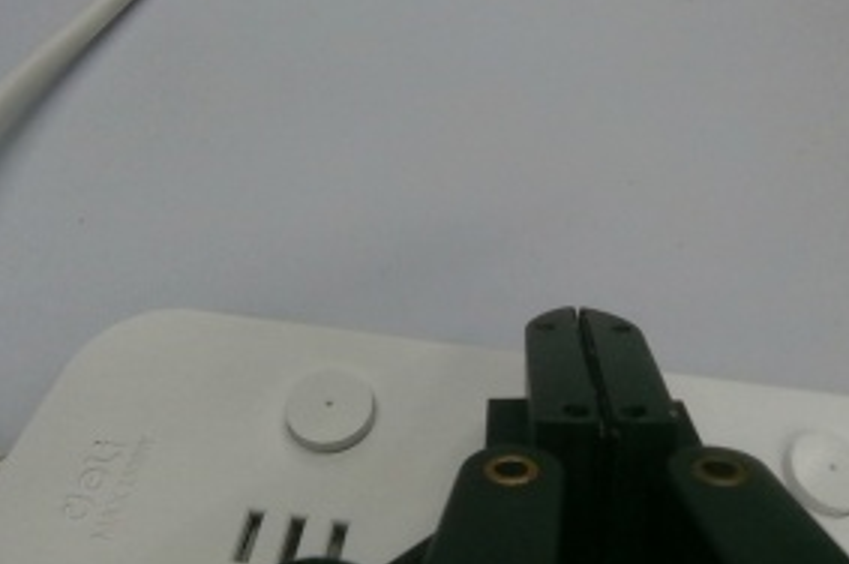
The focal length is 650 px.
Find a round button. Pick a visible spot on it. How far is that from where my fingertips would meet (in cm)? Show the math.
Where the fingertips would meet: at (565, 373), depth ≈ 11.4 cm
Round button: at (331, 409), depth ≈ 10.7 cm
Forward = object depth - fingertip depth = 10.7 - 11.4 = -0.7 cm
Right of the fingertips ≈ -3.9 cm
Down from the fingertips ≈ 0.5 cm
Distance = √(forward² + right² + down²) = √((-0.7)² + (-3.9)² + 0.5²) = 4.0 cm
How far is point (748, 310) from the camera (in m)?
0.17
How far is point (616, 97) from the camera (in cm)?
22.3
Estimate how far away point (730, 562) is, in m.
0.06
